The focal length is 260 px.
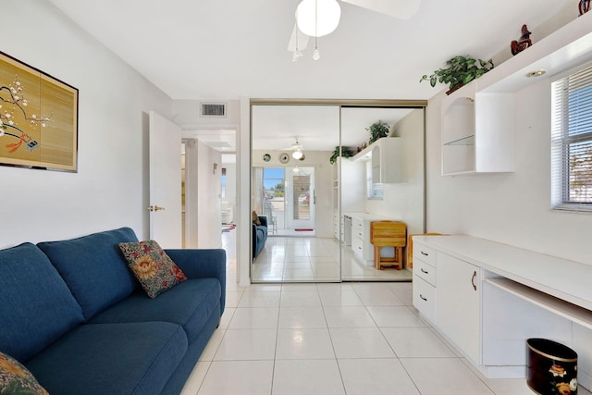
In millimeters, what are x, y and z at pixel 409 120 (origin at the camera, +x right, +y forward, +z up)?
(1667, 3826, 1129)

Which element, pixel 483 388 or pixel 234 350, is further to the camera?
pixel 234 350

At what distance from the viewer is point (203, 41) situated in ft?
7.14

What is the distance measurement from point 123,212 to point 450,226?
11.4 feet

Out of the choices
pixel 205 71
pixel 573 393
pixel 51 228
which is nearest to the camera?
pixel 573 393

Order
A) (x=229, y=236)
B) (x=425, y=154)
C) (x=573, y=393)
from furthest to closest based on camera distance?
(x=229, y=236), (x=425, y=154), (x=573, y=393)

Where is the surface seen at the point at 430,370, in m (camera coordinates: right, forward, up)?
(0.92, 1.79, -1.19)

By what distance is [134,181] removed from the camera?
2736mm

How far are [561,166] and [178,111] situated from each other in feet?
13.2

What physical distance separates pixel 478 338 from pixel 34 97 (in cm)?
325

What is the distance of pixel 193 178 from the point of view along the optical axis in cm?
465

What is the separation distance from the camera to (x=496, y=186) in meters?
2.25

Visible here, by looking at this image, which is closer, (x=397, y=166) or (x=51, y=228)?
(x=51, y=228)

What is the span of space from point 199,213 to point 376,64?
3.61 m

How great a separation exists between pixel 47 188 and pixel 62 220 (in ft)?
0.82

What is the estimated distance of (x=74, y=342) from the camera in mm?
1257

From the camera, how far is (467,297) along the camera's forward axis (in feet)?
6.00

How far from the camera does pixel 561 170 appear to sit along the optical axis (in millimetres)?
1749

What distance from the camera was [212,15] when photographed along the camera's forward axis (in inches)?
73.4

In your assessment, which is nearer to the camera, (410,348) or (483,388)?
(483,388)

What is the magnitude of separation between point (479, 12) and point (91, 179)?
3191 millimetres

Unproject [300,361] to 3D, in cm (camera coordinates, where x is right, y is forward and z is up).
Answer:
(3, 188, -118)

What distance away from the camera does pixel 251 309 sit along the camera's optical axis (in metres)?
2.74
